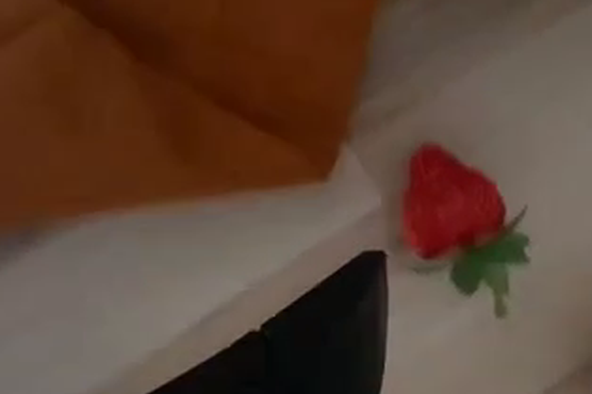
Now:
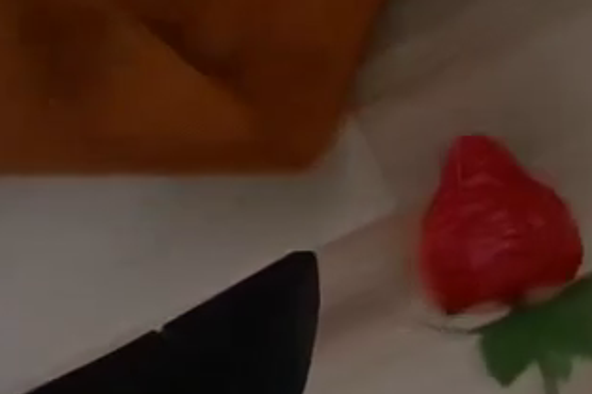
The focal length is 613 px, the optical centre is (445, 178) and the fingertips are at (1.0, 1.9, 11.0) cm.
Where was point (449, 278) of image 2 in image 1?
[424, 236]
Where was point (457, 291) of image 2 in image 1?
[430, 244]
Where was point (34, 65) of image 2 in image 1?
[166, 137]
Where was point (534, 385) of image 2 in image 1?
[486, 294]
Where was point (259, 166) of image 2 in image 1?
[299, 182]
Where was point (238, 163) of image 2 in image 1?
[287, 181]
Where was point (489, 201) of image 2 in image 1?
[443, 185]
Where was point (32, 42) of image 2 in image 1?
[163, 124]
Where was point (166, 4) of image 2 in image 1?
[227, 89]
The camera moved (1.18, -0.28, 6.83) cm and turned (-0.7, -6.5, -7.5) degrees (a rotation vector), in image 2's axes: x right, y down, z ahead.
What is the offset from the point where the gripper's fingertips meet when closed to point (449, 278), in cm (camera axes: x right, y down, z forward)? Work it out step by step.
Match in image 1: (424, 236)
Lens distortion: small
Corrected for the turn = (424, 236) rotated by (0.7, 6.5, 7.5) degrees = (487, 230)
Disparity in y = 230 - 278 = -48 px
Pixels from centre = 230 - 178 = 52 px
Depth = (focal length * move down - pixels from centre * move ahead) / disparity = (613 * (-0.28) - 52 * 6.83) / (-48) = (-171.64 - 355.16) / (-48) = -526.8 / (-48) = 11.0 cm
Right of the camera = (x - centre x) * depth / focal length = (449 - 445) * 11.0 / 613 = 0.1 cm
Down from the camera = (y - centre y) * depth / focal length = (278 - 178) * 11.0 / 613 = 1.8 cm
Offset = (right, down, depth) - fingertips = (0.1, 1.8, 11.0) - (1.0, 1.9, 11.0) = (-0.9, -0.1, 0.0) cm
Would the fingertips close on that exact spot? yes
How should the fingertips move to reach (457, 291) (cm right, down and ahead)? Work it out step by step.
Match in image 1: (430, 244)
Lens distortion: small
Corrected for the turn = (430, 244) rotated by (0.7, 6.5, 7.5) degrees = (491, 239)
Disparity in y = 239 - 291 = -52 px
Pixels from centre = 239 - 178 = 61 px
Depth = (focal length * move down - pixels from centre * move ahead) / disparity = (613 * (-0.28) - 61 * 6.83) / (-52) = (-171.64 - 416.63) / (-52) = -588.27 / (-52) = 11.3 cm
Right of the camera = (x - centre x) * depth / focal length = (457 - 445) * 11.3 / 613 = 0.2 cm
Down from the camera = (y - centre y) * depth / focal length = (291 - 178) * 11.3 / 613 = 2.1 cm
Offset = (right, down, depth) - fingertips = (0.2, 2.1, 11.3) - (1.0, 1.9, 11.0) = (-0.8, 0.2, 0.3) cm
Would the fingertips close on that exact spot? yes
